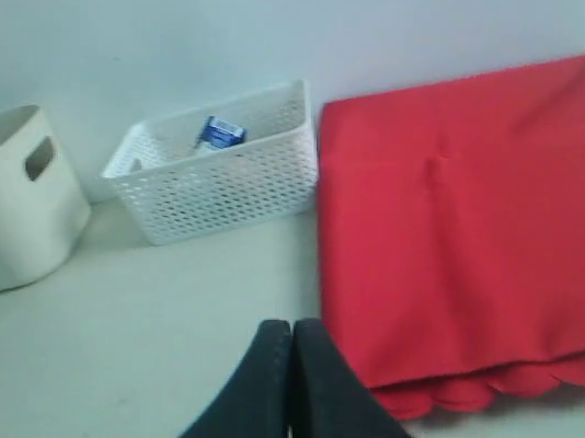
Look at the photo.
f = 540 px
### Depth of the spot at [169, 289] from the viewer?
I'd say 50.8 centimetres.

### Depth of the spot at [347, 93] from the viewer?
I'd say 63.9 centimetres.

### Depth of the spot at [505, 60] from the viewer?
I'd say 61.9 centimetres.

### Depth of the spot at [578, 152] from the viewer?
I'd say 49.6 centimetres.

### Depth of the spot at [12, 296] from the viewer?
I'd say 57.1 centimetres.

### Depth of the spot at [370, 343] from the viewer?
I'd say 36.5 centimetres.

